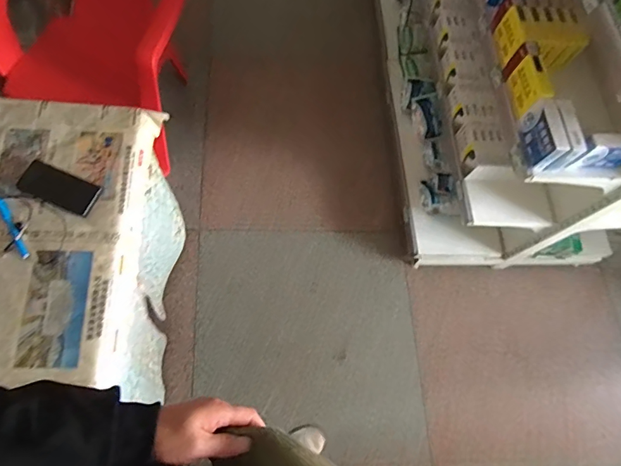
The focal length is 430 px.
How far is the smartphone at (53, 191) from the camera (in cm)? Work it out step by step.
Edge pixels: (22, 173), (94, 204)
True span parallel to the image plane: about 15.6 cm
Apparent span = sqrt((94 - 22)^2 + (204 - 173)^2) = 78 px
Distance from the camera = focal length * true span / apparent span = 430 * 15.6 / 78 = 86.0 cm
